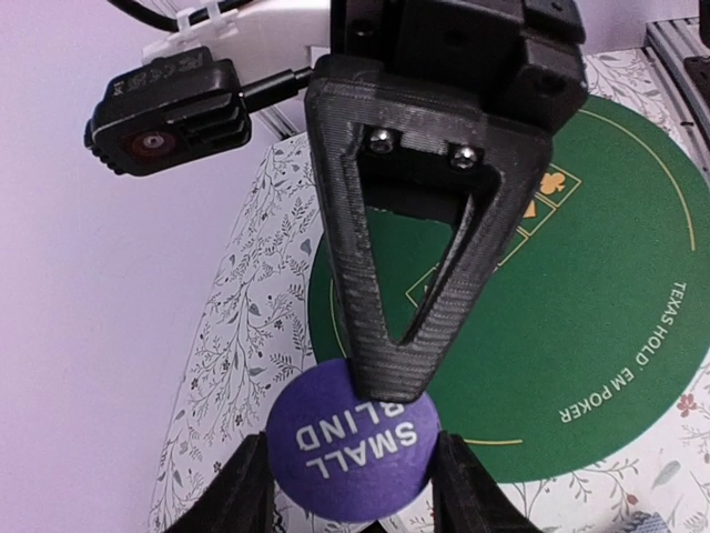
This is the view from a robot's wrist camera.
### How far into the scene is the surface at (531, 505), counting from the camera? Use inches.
around 9.4 in

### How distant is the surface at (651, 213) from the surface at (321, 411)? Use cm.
around 37.0 cm

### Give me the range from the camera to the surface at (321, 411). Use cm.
around 9.2 cm

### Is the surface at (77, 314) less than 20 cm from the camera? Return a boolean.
false

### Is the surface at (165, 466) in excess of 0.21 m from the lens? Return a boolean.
true

